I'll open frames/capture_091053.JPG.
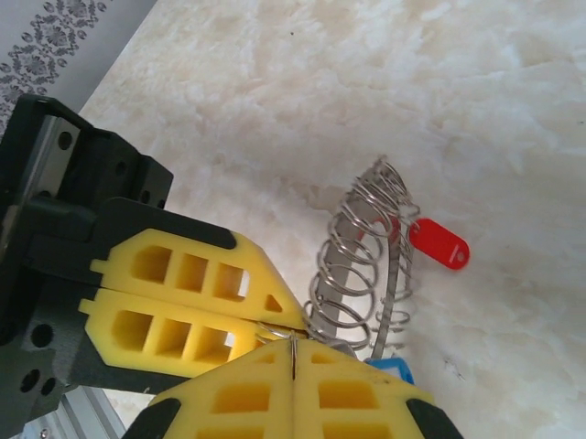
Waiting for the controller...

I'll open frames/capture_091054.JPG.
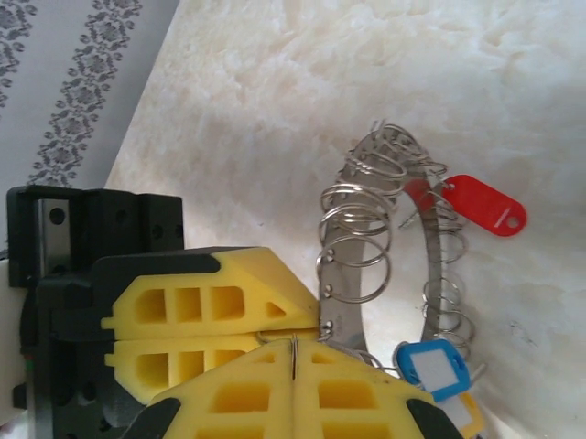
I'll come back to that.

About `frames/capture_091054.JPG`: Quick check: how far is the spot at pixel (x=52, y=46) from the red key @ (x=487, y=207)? Roughly 694 mm.
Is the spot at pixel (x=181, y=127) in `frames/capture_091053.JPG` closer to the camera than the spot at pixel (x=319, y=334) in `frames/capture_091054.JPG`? No.
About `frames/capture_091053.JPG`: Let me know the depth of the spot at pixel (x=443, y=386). Roughly 227 mm.
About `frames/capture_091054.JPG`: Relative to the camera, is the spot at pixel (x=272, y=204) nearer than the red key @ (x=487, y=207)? No.
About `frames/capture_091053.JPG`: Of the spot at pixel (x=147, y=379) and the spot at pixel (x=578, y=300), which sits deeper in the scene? The spot at pixel (x=578, y=300).
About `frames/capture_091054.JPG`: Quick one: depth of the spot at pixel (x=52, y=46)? Roughly 586 mm.
